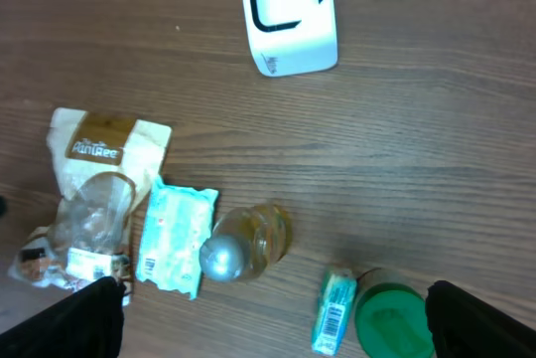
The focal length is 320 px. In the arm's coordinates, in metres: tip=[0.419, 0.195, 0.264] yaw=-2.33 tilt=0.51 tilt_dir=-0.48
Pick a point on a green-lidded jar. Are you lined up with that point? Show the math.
Green-lidded jar: pixel (390, 318)
Going straight down, the gripper lands at: (320, 224)
Offset right in the image ≈ 0.061 m
Offset up in the image ≈ -0.070 m
Image right, in the arm's axes = (cos(yaw), sin(yaw)) = (cos(-2.33), sin(-2.33)) = (-0.688, -0.725)
Image up, in the arm's axes = (-sin(yaw), cos(yaw)) = (0.725, -0.688)
Move = offset right · image right + offset up · image up = 0.061 · (-0.688, -0.725) + (-0.070) · (0.725, -0.688) = (-0.093, 0.004) m
New position = tip + move = (0.419, 0.195) + (-0.093, 0.004) = (0.326, 0.199) m
Length of the move = √((-0.093)² + 0.004²) = 0.093 m
Lined up (within 0.02 m)? 0.093 ≥ 0.02, so no
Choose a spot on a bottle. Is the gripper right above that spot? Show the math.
Bottle: pixel (244, 248)
Going straight down, the gripper lands at: (320, 224)
Offset right in the image ≈ -0.045 m
Offset up in the image ≈ -0.006 m
Image right, in the arm's axes = (cos(yaw), sin(yaw)) = (cos(-2.33), sin(-2.33)) = (-0.688, -0.725)
Image up, in the arm's axes = (-sin(yaw), cos(yaw)) = (0.725, -0.688)
Move = offset right · image right + offset up · image up = -0.045 · (-0.688, -0.725) + (-0.006) · (0.725, -0.688) = (0.027, 0.037) m
New position = tip + move = (0.419, 0.195) + (0.027, 0.037) = (0.446, 0.232) m
Length of the move = √(0.027² + 0.037²) = 0.046 m
Lined up (within 0.02 m)? 0.046 ≥ 0.02, so no
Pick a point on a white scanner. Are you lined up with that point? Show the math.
White scanner: pixel (291, 25)
Going straight down, the gripper lands at: (320, 224)
Offset right in the image ≈ -0.026 m
Offset up in the image ≈ 0.197 m
Image right, in the arm's axes = (cos(yaw), sin(yaw)) = (cos(-2.33), sin(-2.33)) = (-0.688, -0.725)
Image up, in the arm's axes = (-sin(yaw), cos(yaw)) = (0.725, -0.688)
Move = offset right · image right + offset up · image up = -0.026 · (-0.688, -0.725) + 0.197 · (0.725, -0.688) = (0.161, -0.117) m
New position = tip + move = (0.419, 0.195) + (0.161, -0.117) = (0.580, 0.078) m
Length of the move = √(0.161² + (-0.117)²) = 0.199 m
Lined up (within 0.02 m)? 0.199 ≥ 0.02, so no
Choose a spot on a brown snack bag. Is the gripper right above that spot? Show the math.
Brown snack bag: pixel (108, 148)
Going straight down, the gripper lands at: (320, 224)
Offset right in the image ≈ -0.248 m
Offset up in the image ≈ 0.084 m
Image right, in the arm's axes = (cos(yaw), sin(yaw)) = (cos(-2.33), sin(-2.33)) = (-0.688, -0.725)
Image up, in the arm's axes = (-sin(yaw), cos(yaw)) = (0.725, -0.688)
Move = offset right · image right + offset up · image up = -0.248 · (-0.688, -0.725) + 0.084 · (0.725, -0.688) = (0.232, 0.122) m
New position = tip + move = (0.419, 0.195) + (0.232, 0.122) = (0.651, 0.317) m
Length of the move = √(0.232² + 0.122²) = 0.262 m
Lined up (within 0.02 m)? 0.262 ≥ 0.02, so no
